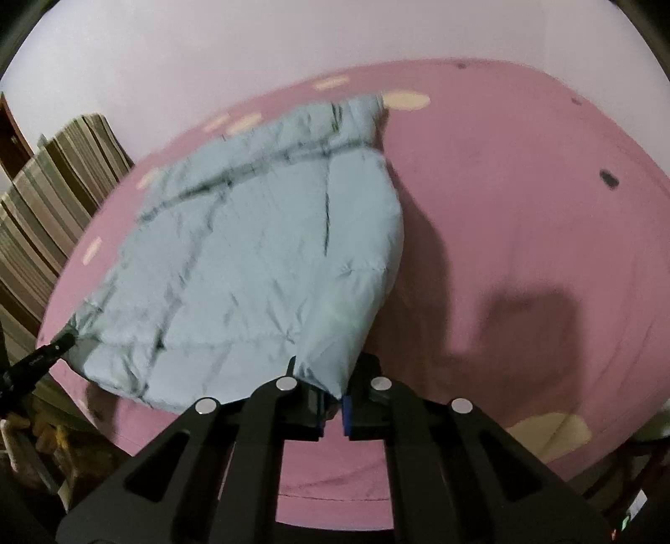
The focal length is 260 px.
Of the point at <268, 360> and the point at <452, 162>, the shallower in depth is the point at <268, 360>.
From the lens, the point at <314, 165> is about 29.2 cm away.
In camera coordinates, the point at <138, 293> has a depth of 24.9 cm.
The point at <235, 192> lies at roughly 31.3 cm from the camera.
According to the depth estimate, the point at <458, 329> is 16.0 cm from the camera.
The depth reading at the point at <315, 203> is 24.5 cm.
